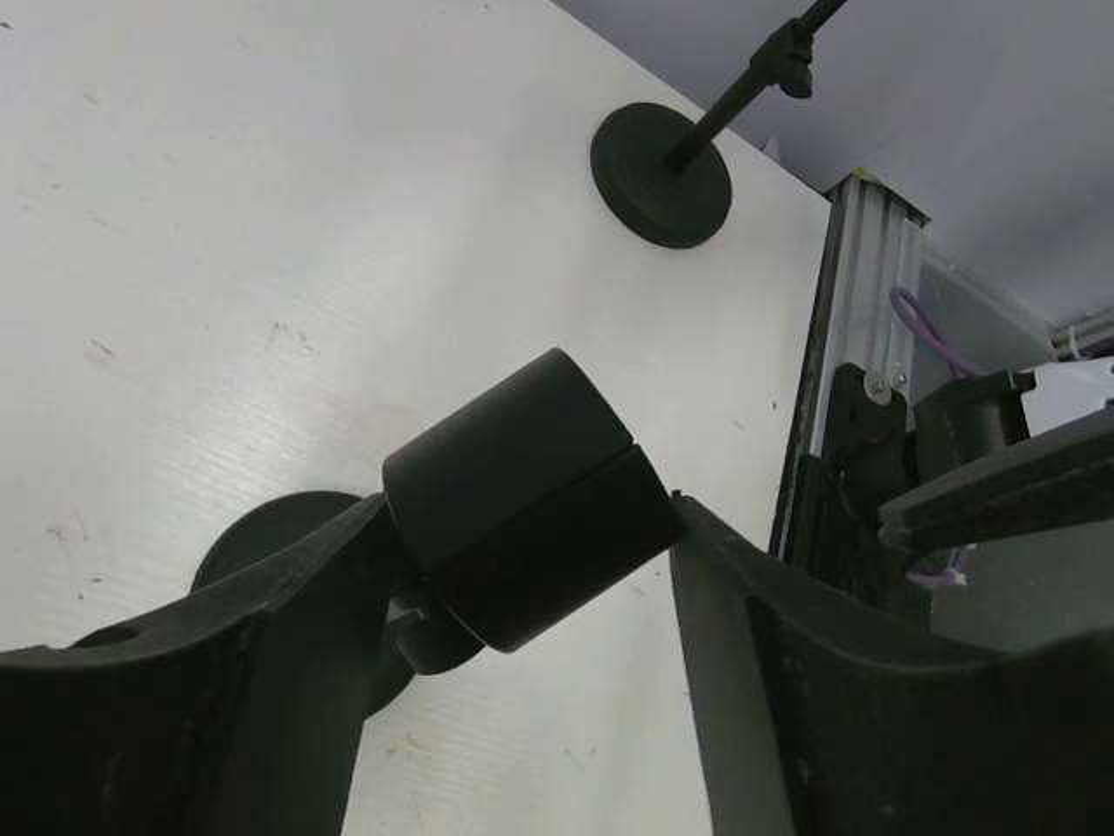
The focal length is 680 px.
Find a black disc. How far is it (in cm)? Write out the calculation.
Location: (674, 209)
Opposite edges: (606, 118), (713, 233)
Size in the image = √((713 − 606)² + (233 − 118)²) = 157 px
Physical size ≈ 11.1 cm
Depth = focal length × physical size ÷ size in the image = 680 × 11.1 ÷ 157 = 48.1 cm
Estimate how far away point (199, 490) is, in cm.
31.3
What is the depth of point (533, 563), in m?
0.109
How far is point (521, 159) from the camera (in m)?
0.454
